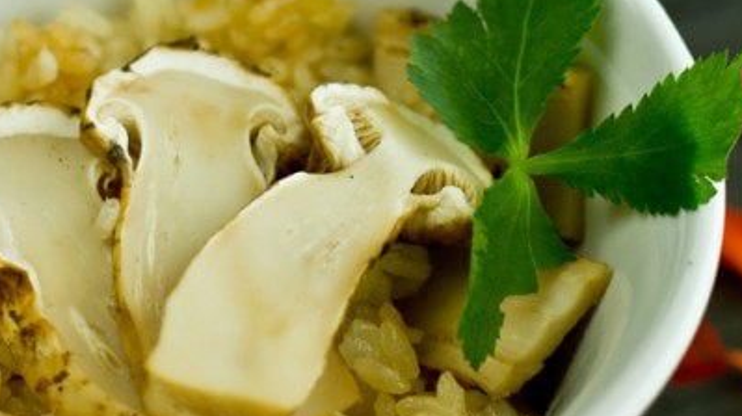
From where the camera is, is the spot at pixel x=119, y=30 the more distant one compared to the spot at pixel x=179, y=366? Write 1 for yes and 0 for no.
1
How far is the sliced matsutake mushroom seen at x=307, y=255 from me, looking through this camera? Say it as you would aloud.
thirty-one centimetres
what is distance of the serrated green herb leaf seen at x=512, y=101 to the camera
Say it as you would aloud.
thirty-two centimetres
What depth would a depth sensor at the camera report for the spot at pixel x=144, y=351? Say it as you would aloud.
thirty-one centimetres
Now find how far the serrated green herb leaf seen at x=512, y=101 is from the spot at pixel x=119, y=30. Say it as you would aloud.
six centimetres
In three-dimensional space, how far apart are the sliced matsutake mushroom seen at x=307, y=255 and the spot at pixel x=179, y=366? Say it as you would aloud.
two centimetres
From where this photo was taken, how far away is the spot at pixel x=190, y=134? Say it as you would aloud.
thirty-two centimetres
